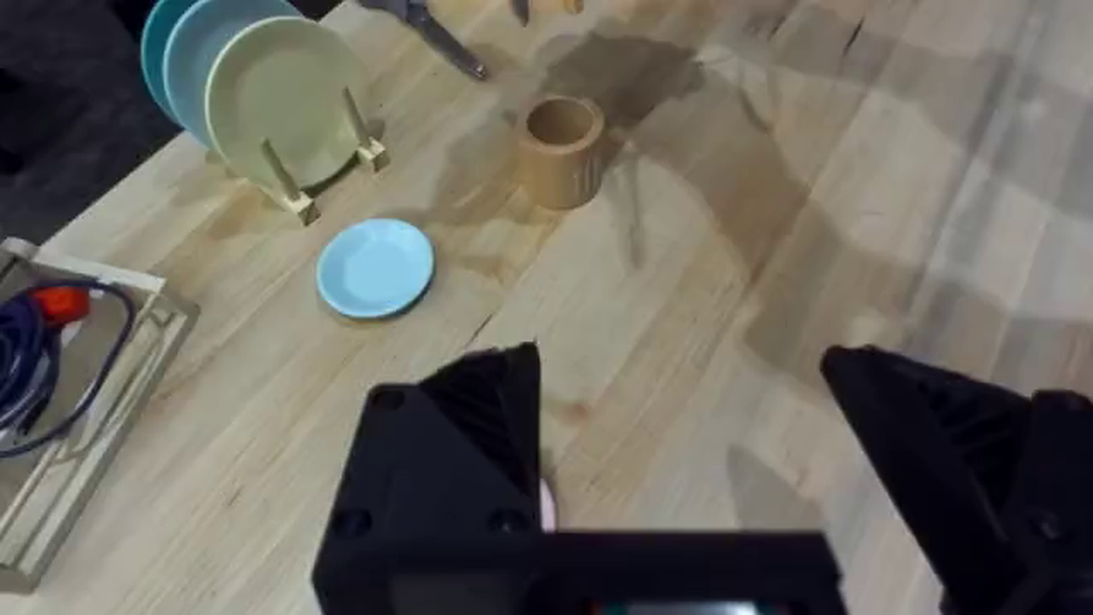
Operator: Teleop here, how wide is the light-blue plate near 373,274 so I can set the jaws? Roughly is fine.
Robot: 0.08 m
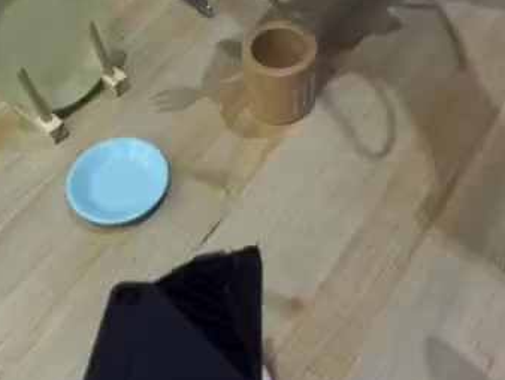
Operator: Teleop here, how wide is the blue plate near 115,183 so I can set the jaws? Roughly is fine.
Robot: 0.08 m
